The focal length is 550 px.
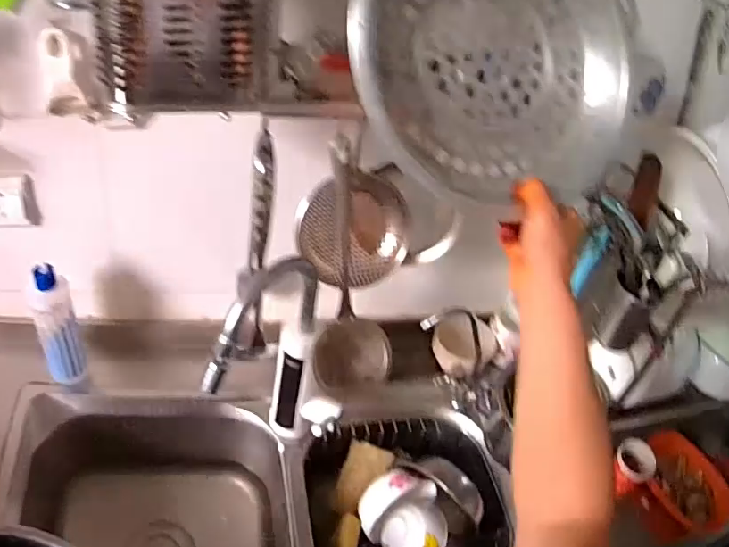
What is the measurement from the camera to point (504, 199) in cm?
49.4

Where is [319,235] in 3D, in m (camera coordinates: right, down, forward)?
(-0.052, -0.044, 0.632)

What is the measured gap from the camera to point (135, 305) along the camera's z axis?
0.83 m

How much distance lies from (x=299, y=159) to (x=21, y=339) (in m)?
0.53

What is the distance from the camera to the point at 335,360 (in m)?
0.68

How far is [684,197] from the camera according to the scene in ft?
2.53

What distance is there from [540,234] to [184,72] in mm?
326

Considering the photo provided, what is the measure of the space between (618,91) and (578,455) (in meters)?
0.33

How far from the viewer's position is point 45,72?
55.0cm

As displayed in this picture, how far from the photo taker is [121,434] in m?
0.81

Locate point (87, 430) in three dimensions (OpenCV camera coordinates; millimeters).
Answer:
(-430, 262, 774)

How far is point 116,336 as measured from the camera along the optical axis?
85.1 centimetres

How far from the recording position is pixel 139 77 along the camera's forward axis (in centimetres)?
42.1

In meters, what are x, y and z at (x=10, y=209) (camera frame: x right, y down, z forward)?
(-0.492, -0.086, 0.649)

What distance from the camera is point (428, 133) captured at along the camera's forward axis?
18.32 inches
